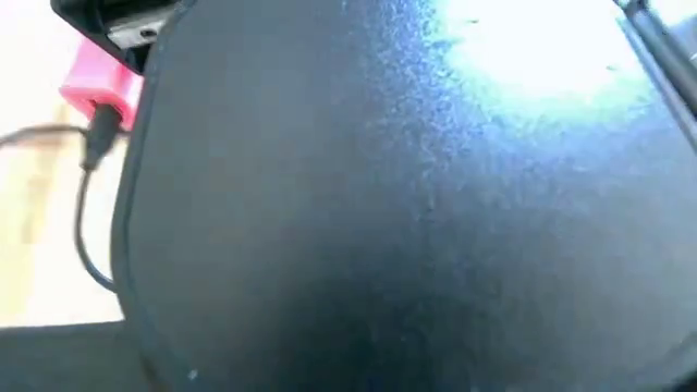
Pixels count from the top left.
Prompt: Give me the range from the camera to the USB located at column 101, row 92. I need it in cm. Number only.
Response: 17.2

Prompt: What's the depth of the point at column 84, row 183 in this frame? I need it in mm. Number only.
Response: 207

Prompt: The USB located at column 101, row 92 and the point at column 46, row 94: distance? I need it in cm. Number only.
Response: 11.3

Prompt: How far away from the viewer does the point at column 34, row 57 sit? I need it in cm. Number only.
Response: 25.6

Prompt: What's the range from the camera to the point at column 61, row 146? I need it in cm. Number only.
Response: 22.2

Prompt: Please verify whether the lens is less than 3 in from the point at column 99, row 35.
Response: no

